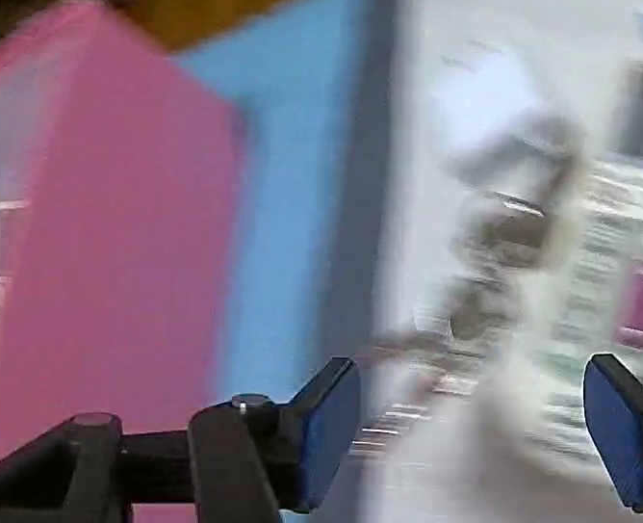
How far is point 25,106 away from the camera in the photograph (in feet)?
1.126

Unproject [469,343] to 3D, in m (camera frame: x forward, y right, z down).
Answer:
(0.228, 0.047, 0.027)

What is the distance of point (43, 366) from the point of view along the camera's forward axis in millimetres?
230

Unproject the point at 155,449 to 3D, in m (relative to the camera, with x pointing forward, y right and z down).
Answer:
(0.094, -0.023, 0.025)

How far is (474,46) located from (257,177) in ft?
0.372

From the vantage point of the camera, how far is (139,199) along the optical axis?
0.276 m

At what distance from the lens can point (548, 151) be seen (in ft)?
0.776

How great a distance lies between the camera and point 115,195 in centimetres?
26.8

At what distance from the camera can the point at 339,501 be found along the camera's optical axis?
0.775 ft

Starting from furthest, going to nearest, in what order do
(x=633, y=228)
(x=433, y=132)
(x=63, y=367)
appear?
(x=433, y=132) > (x=63, y=367) > (x=633, y=228)

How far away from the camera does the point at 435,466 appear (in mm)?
220

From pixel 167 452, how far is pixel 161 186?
20.6 centimetres

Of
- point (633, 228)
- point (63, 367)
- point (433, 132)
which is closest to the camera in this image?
point (633, 228)

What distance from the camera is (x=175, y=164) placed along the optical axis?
29.5 cm

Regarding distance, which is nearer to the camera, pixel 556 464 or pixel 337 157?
pixel 556 464

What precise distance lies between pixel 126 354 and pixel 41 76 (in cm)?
14.7

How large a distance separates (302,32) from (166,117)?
0.104 m

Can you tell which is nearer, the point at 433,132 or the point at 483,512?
the point at 483,512

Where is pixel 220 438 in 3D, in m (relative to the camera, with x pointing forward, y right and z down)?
(0.090, -0.013, 0.023)

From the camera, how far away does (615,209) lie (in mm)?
202

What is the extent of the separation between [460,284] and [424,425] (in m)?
0.049

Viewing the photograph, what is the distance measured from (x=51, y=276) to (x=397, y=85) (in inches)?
6.32
